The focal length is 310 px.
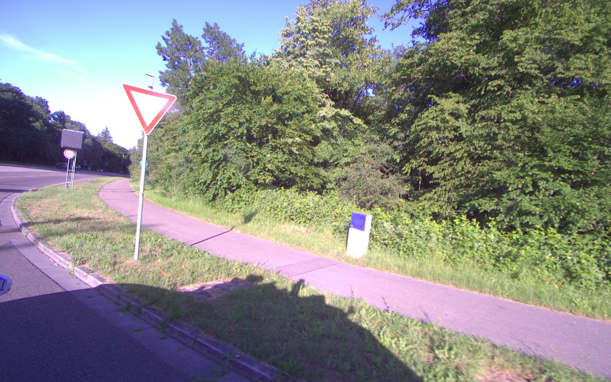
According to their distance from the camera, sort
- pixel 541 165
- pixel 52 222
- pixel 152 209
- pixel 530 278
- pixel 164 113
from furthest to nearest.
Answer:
pixel 152 209 > pixel 541 165 > pixel 52 222 > pixel 530 278 > pixel 164 113

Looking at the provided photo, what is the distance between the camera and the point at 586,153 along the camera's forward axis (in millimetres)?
8650

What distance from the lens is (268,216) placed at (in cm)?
1170

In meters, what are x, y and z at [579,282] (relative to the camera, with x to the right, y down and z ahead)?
(5.64, 1.65, 6.49)

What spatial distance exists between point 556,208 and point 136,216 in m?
13.0

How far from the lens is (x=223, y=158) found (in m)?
14.7

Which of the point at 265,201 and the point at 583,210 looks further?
the point at 265,201

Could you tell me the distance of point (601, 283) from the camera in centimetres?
645

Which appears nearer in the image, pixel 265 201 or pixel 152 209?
pixel 265 201

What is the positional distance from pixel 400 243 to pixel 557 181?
5097 millimetres

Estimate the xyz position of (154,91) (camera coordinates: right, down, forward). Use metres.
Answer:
(-2.56, -1.75, 5.28)

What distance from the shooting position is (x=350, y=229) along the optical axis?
28.3 feet

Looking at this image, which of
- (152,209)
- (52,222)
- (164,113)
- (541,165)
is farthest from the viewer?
(152,209)

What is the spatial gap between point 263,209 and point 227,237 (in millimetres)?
3603

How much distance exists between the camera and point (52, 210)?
10061mm

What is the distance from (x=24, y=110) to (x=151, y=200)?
8515 centimetres

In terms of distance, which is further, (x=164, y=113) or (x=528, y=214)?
(x=528, y=214)

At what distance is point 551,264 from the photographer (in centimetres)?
697

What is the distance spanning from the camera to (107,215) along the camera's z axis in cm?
1036

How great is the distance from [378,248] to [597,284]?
4.58 m

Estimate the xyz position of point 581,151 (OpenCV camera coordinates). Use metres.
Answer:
(7.81, -1.32, 8.94)

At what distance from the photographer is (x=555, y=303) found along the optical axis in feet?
18.4

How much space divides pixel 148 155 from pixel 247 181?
21.8m
